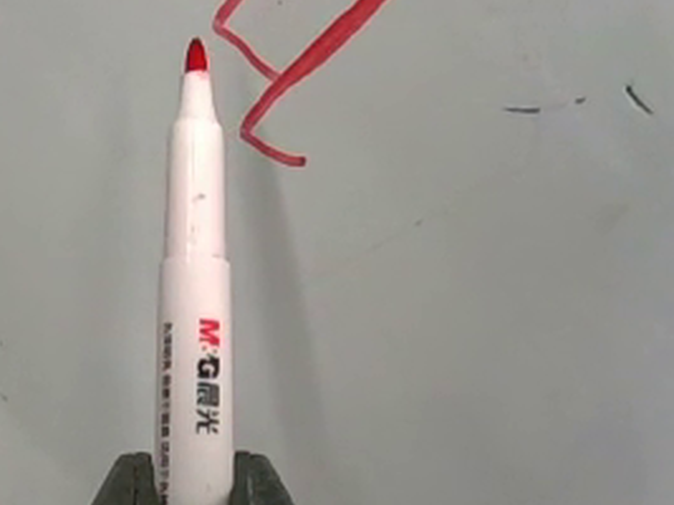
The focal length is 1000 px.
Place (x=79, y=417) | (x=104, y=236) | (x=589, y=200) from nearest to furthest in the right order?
(x=589, y=200) < (x=104, y=236) < (x=79, y=417)

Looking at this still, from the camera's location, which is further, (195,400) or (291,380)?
(291,380)

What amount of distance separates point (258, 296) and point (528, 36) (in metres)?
0.077

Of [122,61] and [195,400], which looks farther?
[122,61]

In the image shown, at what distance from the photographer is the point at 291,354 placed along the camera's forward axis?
0.670 ft

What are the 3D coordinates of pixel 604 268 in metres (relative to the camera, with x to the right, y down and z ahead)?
(0.042, 0.003, 0.163)

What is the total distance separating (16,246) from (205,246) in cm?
13.6

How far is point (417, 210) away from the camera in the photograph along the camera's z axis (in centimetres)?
17.8

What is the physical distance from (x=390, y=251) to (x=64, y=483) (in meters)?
0.143

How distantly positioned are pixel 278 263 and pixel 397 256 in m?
0.028

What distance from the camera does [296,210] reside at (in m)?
0.193

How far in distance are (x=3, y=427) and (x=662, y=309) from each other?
0.201 meters

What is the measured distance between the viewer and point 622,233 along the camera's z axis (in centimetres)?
16.0

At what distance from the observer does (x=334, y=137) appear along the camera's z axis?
18.3cm

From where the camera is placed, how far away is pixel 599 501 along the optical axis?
0.570ft

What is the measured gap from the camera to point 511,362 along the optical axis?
176mm

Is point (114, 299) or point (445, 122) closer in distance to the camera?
point (445, 122)

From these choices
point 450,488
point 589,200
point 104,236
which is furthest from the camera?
point 104,236

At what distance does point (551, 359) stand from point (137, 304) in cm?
10.1

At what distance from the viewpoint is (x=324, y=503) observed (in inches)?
8.26

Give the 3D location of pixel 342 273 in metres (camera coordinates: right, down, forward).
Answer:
(0.001, 0.004, 0.191)

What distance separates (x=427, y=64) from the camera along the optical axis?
0.555 ft

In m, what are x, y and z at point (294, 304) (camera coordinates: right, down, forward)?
(-0.009, 0.011, 0.200)
